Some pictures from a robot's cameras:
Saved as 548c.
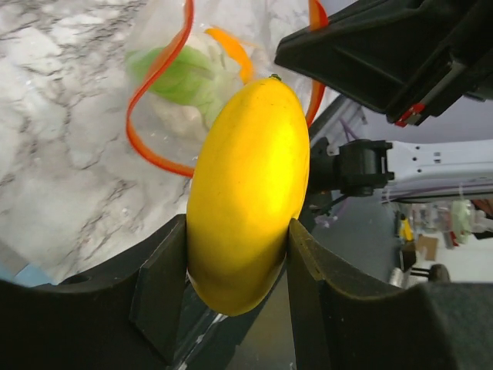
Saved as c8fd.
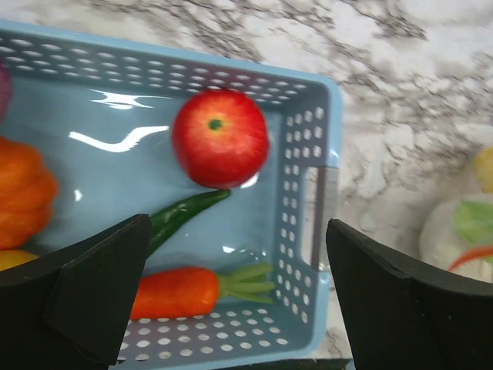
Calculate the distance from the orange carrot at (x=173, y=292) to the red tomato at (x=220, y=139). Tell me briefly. I'd say 5.1 inches.
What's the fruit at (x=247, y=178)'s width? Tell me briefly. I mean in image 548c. 2.0 inches, roughly.
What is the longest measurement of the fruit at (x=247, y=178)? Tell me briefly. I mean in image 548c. Maybe 4.5 inches.
